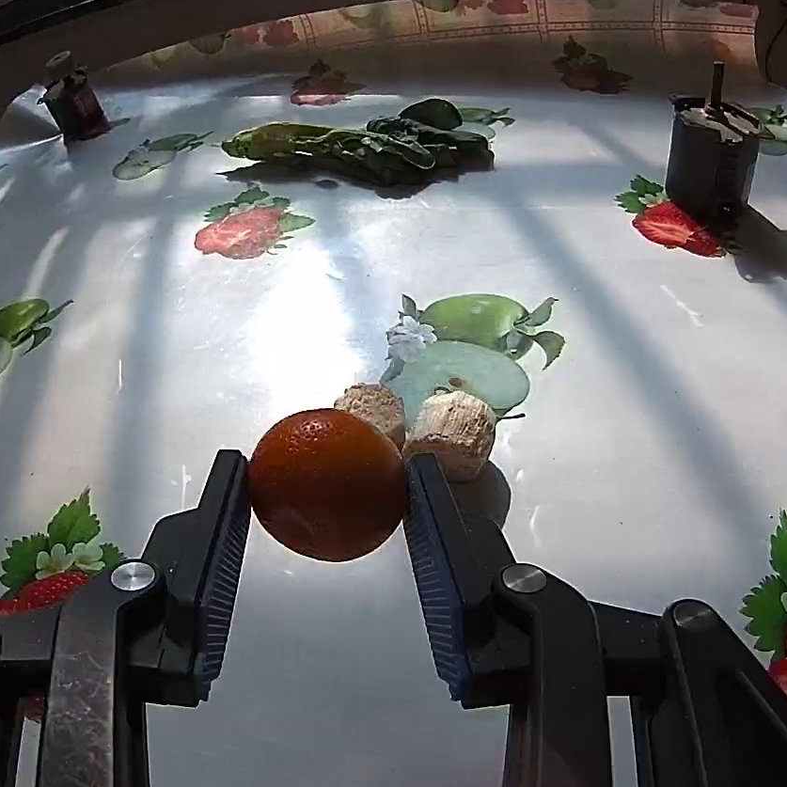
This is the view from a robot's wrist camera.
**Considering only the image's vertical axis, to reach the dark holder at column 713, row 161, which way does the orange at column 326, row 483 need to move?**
up

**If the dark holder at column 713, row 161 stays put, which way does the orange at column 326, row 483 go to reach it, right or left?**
right

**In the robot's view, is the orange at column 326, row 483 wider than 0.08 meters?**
No.

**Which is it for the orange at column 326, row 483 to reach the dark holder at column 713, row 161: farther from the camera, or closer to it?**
farther

